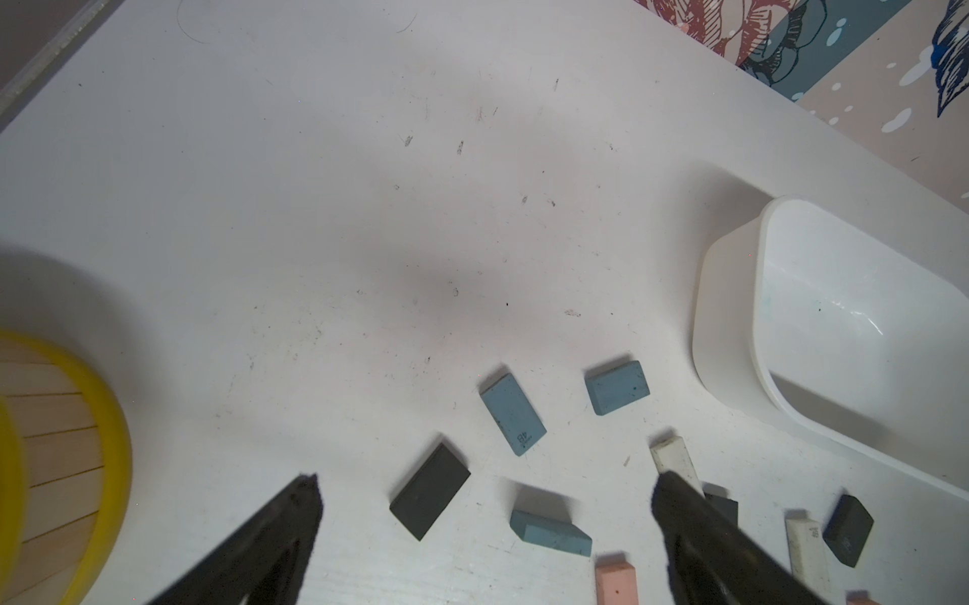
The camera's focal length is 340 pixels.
(1) The black eraser seen at (422, 500) width (centimeters)?
Solution: I'd say 2.6 cm.
(2) Looking at this photo, what's the depth of the pink eraser seen at (613, 576) (centimeters)?
Solution: Its depth is about 21.8 cm.
(3) teleop here, will the blue eraser seen at (520, 423) fit between the pads at 5 cm open?
Solution: Yes.
